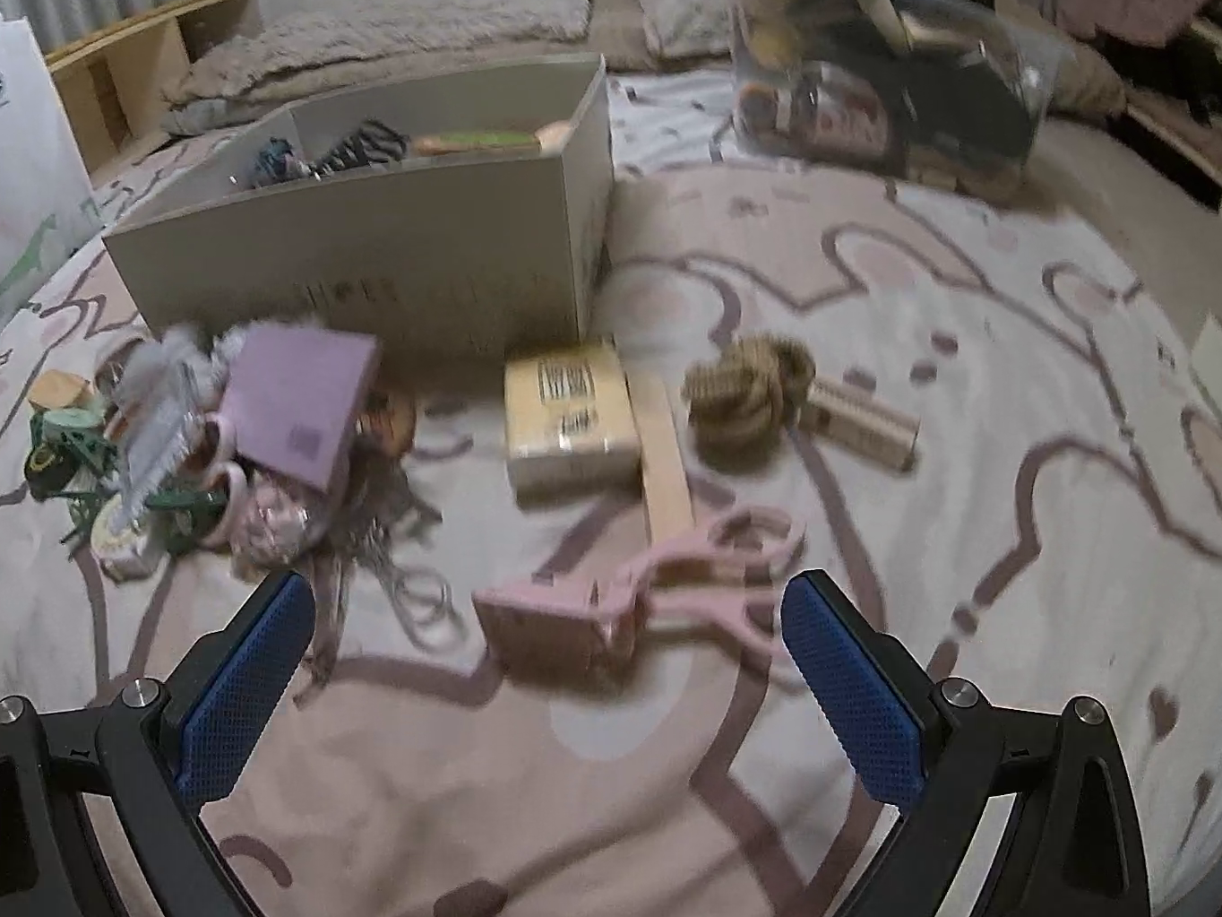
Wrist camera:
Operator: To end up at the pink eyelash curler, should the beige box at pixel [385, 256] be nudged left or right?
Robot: right
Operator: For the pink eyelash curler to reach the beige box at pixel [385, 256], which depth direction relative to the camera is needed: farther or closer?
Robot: farther
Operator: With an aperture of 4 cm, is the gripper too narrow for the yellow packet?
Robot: yep
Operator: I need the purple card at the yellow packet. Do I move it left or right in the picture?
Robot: right
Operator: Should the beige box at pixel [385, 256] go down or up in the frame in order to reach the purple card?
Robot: down
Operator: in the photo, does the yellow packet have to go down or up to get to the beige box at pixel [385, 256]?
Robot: up
